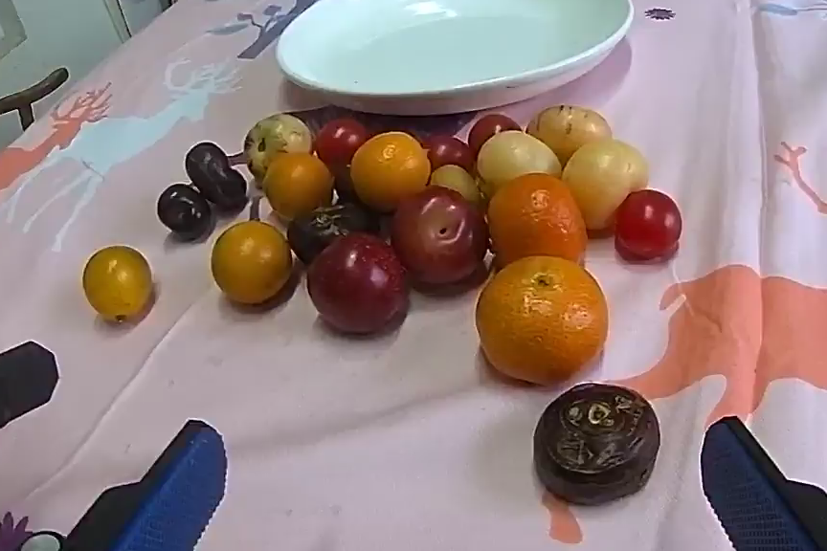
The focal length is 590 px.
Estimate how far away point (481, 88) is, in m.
0.308
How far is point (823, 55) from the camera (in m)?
0.356
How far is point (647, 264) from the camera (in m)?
0.247
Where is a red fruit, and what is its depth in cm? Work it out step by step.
Position in the image: (357, 285)
Edge pixels: (335, 240), (380, 330)
Span in pixels = sqrt((380 - 335)^2 + (330 - 240)^2) = 101 px
True span ≈ 4.0 cm
Distance from the camera = focal length * true span / span in pixels = 590 * 4.0 / 101 = 23.4 cm
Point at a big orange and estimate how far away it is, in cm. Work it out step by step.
Position in the image: (544, 316)
Edge pixels: (476, 320), (607, 320)
Span in pixels = 607 - 476 = 131 px
True span ≈ 4.6 cm
Distance from the camera = focal length * true span / span in pixels = 590 * 4.6 / 131 = 20.7 cm
